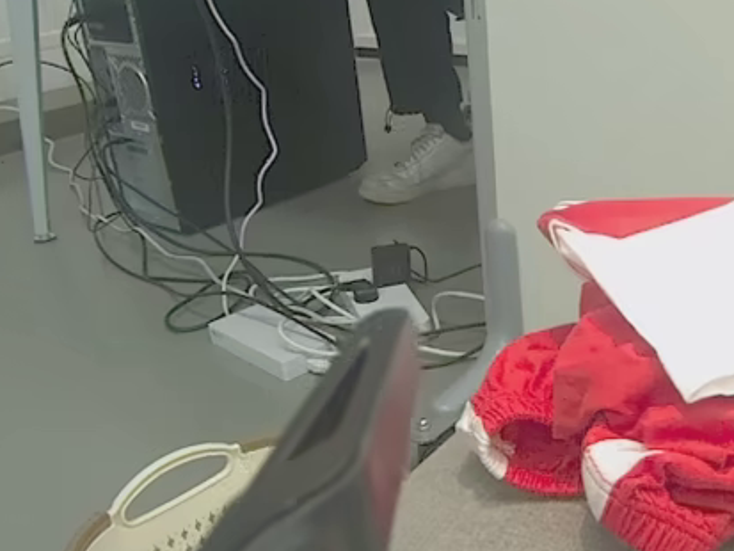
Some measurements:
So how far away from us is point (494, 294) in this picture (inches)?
39.1 inches
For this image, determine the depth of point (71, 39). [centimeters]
179.8 centimeters
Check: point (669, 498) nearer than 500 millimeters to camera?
Yep
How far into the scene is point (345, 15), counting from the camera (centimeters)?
179.1 centimeters
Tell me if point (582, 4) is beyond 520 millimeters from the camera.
Yep
